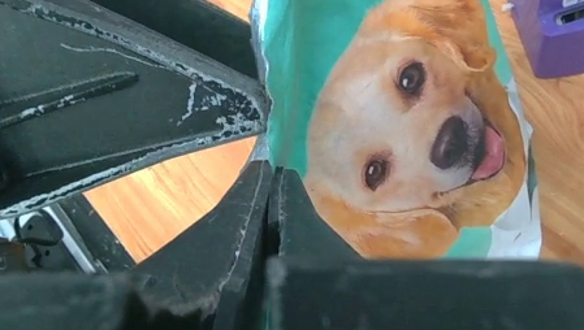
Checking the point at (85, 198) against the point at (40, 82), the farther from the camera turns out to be the point at (85, 198).
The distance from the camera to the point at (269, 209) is 11.1 cm.
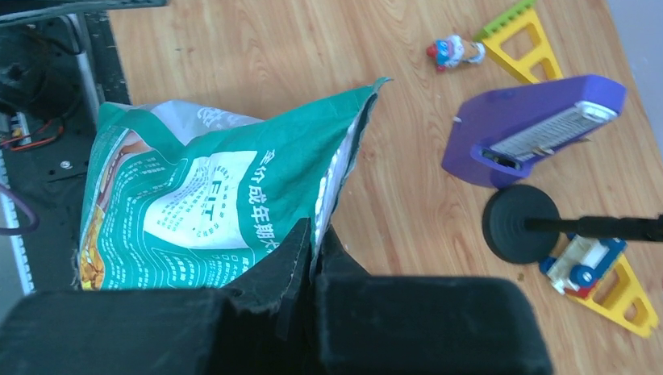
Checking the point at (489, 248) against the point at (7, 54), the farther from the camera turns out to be the point at (489, 248).
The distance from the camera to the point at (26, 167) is 40.9 cm.
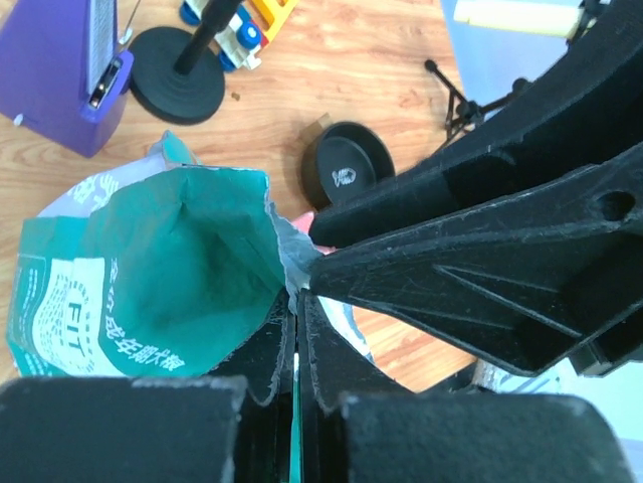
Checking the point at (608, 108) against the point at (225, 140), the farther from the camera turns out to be the point at (225, 140).
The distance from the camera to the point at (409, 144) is 69.0 cm.
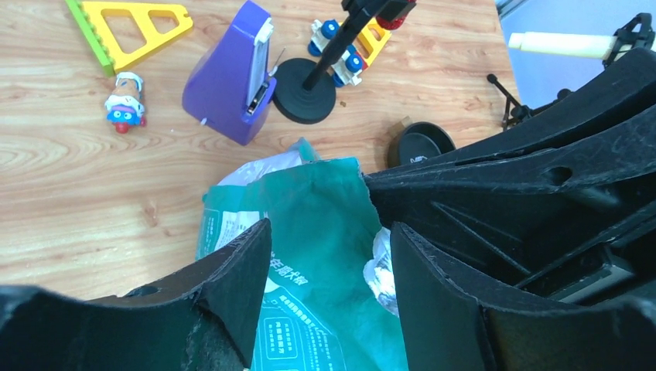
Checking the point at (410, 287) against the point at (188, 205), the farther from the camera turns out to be the point at (188, 205).
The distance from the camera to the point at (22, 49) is 40.0 cm.
